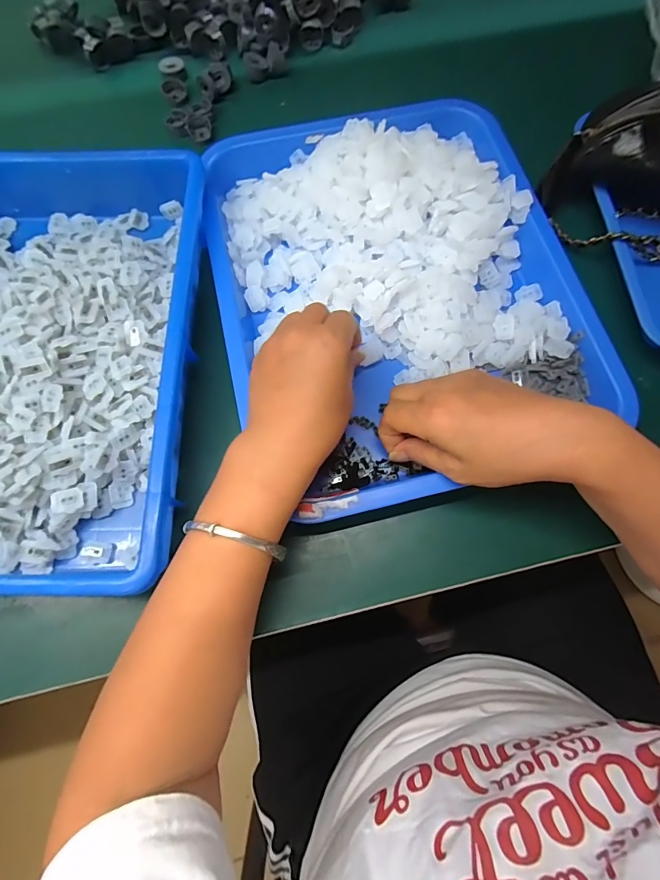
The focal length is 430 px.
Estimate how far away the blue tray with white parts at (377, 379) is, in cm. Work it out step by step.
Edges: (346, 117), (443, 493)
True size ≈ 34.3 cm
Size in the image = √((443 − 346)² + (493 − 117)²) = 388 px
Depth = focal length × true size / size in the image = 430 × 34.3 / 388 = 38.0 cm
